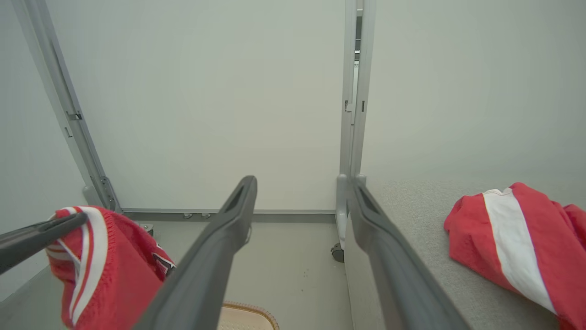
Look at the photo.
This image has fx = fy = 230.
depth to point <189, 80>: 73.9 centimetres
point <486, 163> vs point <45, 206> closest: point <45, 206>
farther from camera (point <310, 202> vs point <395, 32>): point <310, 202>
